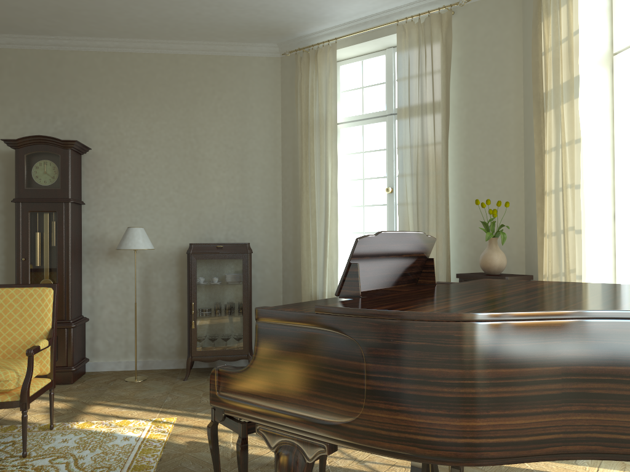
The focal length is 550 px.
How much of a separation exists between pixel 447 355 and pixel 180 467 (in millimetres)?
2415

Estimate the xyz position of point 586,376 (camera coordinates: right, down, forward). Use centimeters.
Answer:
(81, 42, 163)

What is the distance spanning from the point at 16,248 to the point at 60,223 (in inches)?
18.9

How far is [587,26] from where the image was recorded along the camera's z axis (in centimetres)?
385

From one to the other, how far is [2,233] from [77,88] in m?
1.76

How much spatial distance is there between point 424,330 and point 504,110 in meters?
3.54

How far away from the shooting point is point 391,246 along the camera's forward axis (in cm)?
243

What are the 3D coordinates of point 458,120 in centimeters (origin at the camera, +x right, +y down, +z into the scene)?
(128, -104, 489)

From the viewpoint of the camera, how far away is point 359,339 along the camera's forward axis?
1709mm

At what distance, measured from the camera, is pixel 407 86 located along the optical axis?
5057 millimetres

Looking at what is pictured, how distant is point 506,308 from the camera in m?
1.70

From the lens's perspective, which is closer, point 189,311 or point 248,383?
point 248,383

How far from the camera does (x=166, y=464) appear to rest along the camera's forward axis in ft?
11.2

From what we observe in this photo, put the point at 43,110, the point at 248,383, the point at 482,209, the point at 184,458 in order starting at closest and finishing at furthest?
the point at 248,383, the point at 184,458, the point at 482,209, the point at 43,110

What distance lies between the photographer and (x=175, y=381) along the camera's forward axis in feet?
17.9

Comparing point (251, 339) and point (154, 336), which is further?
point (154, 336)

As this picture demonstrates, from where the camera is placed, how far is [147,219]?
6007 mm

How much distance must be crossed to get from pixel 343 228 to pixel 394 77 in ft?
5.55

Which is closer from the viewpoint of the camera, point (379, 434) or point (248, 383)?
point (379, 434)

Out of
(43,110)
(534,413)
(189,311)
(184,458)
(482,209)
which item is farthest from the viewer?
(43,110)

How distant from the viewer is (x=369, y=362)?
5.53ft

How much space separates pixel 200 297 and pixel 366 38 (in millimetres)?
3106

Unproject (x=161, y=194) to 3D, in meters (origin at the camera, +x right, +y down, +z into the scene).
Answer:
(-1.70, -0.46, 6.03)
